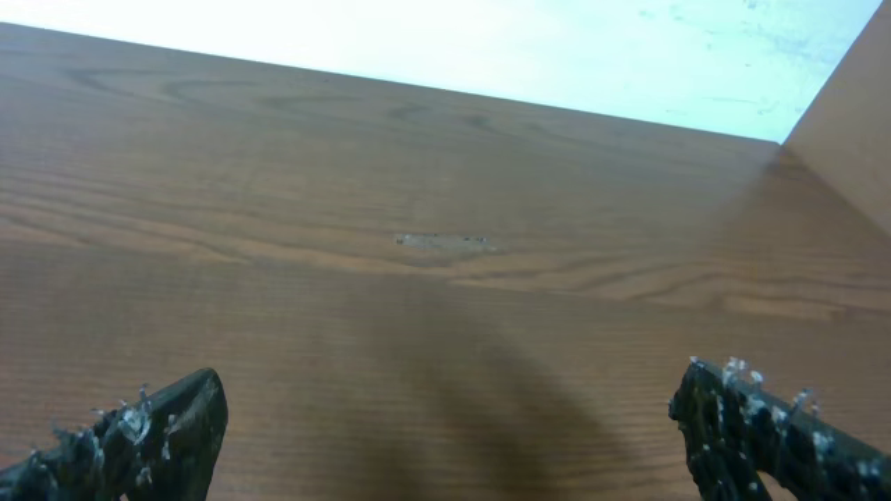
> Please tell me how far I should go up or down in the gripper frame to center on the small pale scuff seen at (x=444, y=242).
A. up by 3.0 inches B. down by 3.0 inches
B.
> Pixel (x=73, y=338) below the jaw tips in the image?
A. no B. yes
A.
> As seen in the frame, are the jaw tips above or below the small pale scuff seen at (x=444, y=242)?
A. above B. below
B.
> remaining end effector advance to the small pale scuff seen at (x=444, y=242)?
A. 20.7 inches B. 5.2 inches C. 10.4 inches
C.
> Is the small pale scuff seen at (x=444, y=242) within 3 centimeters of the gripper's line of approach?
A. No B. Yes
A.
